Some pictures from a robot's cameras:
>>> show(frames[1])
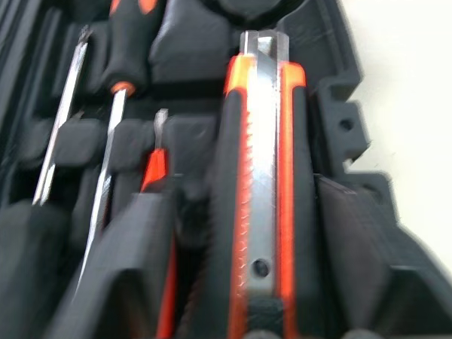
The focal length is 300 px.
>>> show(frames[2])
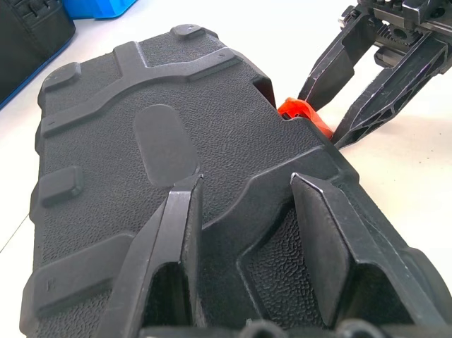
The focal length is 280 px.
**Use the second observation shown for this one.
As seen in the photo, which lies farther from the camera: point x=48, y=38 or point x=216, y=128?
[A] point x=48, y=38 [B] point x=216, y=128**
A

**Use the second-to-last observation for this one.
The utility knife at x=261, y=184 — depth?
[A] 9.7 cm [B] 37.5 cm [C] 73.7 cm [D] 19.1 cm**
A

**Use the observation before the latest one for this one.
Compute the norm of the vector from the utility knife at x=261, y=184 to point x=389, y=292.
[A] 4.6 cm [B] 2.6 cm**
A

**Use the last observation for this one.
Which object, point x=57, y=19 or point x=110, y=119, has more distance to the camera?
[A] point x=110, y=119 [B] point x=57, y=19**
B

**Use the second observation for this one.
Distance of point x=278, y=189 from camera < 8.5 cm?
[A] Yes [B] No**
B

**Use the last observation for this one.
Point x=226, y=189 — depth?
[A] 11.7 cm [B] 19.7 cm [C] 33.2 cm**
A

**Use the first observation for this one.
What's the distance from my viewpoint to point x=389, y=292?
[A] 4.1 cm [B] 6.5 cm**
B

